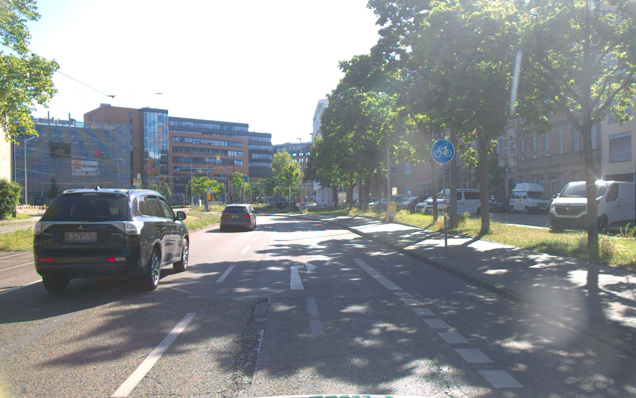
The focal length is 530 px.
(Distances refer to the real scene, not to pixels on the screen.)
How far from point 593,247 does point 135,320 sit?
34.6ft

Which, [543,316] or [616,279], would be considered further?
[616,279]

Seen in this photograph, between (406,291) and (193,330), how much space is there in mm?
4120

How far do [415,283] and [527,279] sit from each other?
2097 millimetres

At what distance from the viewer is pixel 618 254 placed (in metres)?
12.0

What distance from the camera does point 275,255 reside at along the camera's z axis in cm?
1579

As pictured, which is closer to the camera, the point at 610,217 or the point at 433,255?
the point at 433,255

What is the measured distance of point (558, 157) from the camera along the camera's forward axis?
4615cm

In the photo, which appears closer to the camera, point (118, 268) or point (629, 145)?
point (118, 268)

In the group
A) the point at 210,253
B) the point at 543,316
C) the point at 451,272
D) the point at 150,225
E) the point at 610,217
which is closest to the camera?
the point at 543,316

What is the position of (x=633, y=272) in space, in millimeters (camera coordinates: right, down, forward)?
(5869, 1374, 10102)

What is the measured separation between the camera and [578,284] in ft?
30.6

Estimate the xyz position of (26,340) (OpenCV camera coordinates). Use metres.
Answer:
(-3.45, 1.59, 6.21)

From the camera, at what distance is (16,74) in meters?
26.8

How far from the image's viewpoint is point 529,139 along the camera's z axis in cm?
5129

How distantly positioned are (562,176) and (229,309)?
44203 millimetres

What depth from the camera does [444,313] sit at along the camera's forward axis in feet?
24.5

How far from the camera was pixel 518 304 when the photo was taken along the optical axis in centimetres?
830

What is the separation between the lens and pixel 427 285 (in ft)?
33.9

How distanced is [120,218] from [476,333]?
17.0 feet

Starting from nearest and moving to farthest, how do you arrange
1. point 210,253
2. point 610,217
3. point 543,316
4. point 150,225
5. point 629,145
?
1. point 543,316
2. point 150,225
3. point 210,253
4. point 610,217
5. point 629,145

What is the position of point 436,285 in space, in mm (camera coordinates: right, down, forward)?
(2159, 1634, 10244)

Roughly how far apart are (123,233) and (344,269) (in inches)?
241
